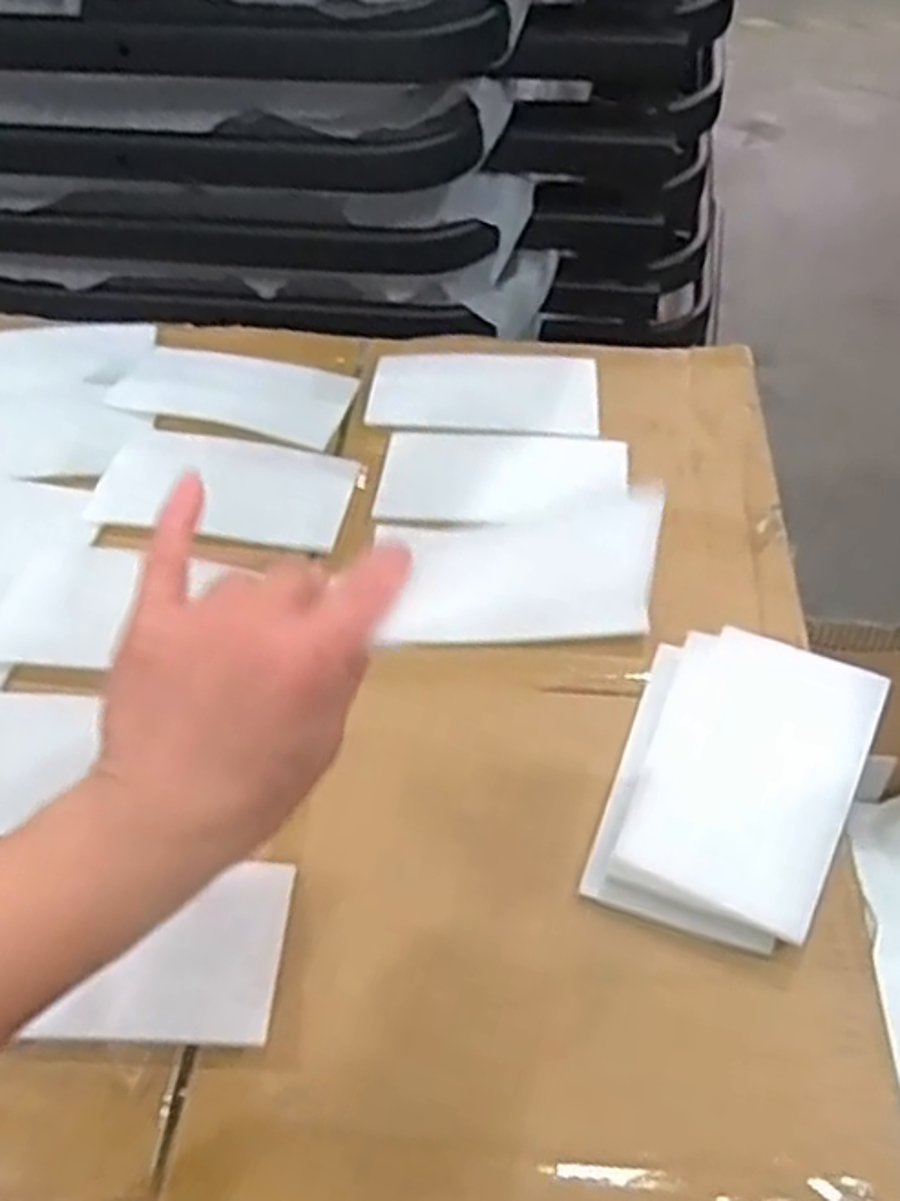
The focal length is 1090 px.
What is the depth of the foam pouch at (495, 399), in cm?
70.6
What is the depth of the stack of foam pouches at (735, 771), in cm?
48.2
